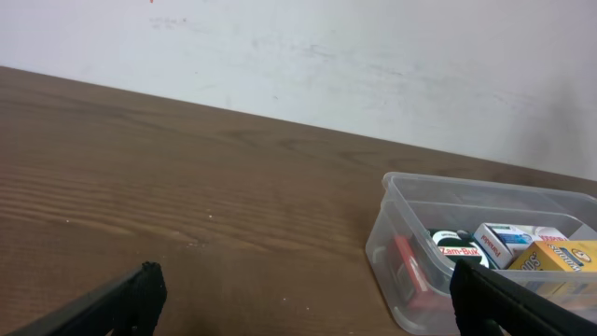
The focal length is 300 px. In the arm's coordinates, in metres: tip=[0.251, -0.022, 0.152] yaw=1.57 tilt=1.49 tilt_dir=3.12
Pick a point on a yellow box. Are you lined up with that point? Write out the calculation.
Yellow box: at (569, 256)
Going straight down, the gripper lands: below the picture
Offset right in the picture ≈ 0.282 m
Offset up in the picture ≈ 0.136 m
Picture right, in the arm's axes = (cos(yaw), sin(yaw)) = (cos(1.57), sin(1.57)) = (0.001, 1.000)
Picture up, in the arm's axes = (-sin(yaw), cos(yaw)) = (-1.000, 0.001)
Move = offset right × picture right + offset up × picture up = 0.282 × (0.001, 1.000) + 0.136 × (-1.000, 0.001) = (-0.136, 0.282) m
Target = tip + move = (0.251, -0.022) + (-0.136, 0.282) = (0.115, 0.260) m
Distance to move = √((-0.136)² + 0.282²) = 0.313 m
Lined up (within 0.02 m)? 0.313 ≥ 0.02, so no
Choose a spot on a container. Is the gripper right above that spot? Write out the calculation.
Container: at (430, 202)
Going straight down, the gripper lands: below the picture
Offset right in the picture ≈ 0.177 m
Offset up in the picture ≈ 0.212 m
Picture right, in the arm's axes = (cos(yaw), sin(yaw)) = (cos(1.57), sin(1.57)) = (0.001, 1.000)
Picture up, in the arm's axes = (-sin(yaw), cos(yaw)) = (-1.000, 0.001)
Move = offset right × picture right + offset up × picture up = 0.177 × (0.001, 1.000) + 0.212 × (-1.000, 0.001) = (-0.212, 0.177) m
Target = tip + move = (0.251, -0.022) + (-0.212, 0.177) = (0.039, 0.155) m
Distance to move = √((-0.212)² + 0.177²) = 0.276 m
Lined up (within 0.02 m)? 0.276 ≥ 0.02, so no
